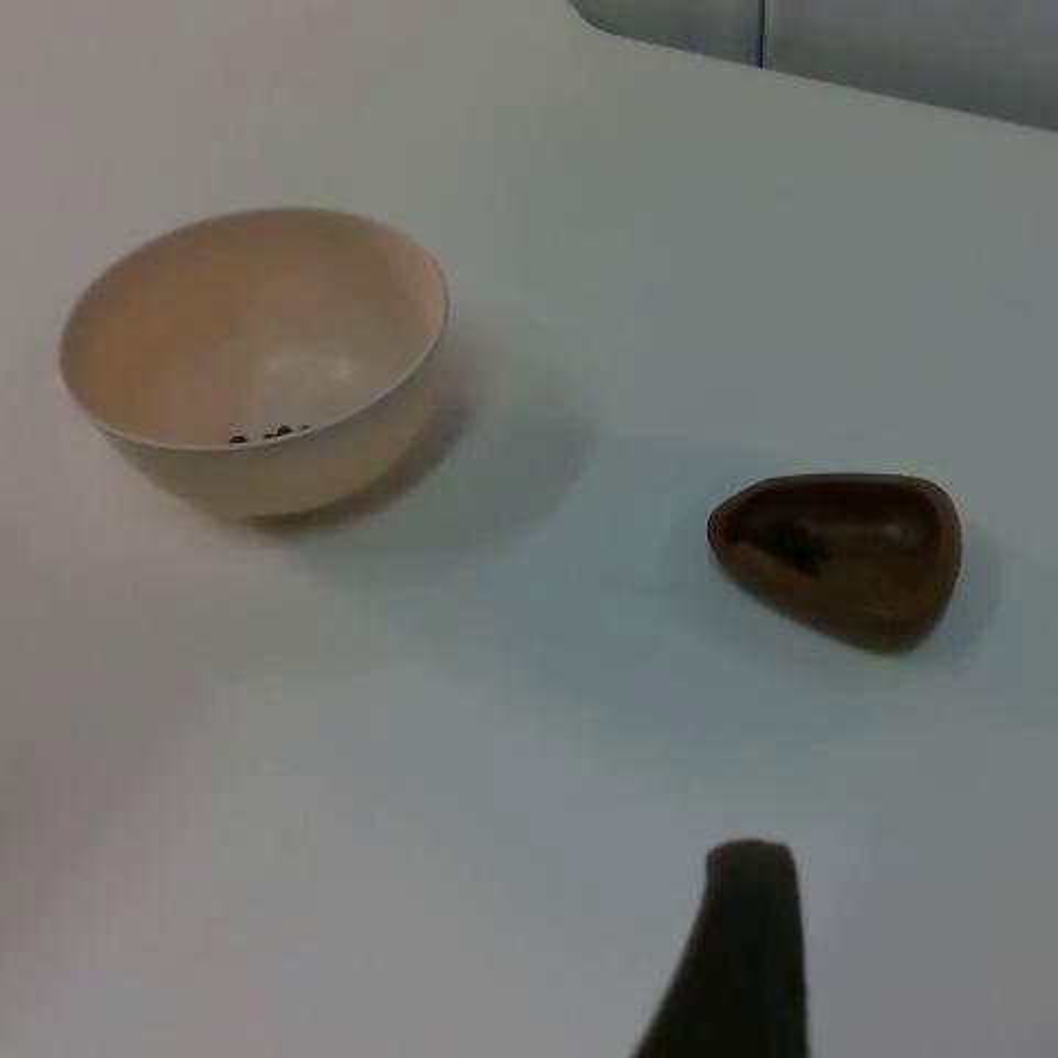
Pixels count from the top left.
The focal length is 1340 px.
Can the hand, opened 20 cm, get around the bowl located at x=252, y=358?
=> yep
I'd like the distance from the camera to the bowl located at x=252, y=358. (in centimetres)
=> The bowl located at x=252, y=358 sits about 58.2 cm away.
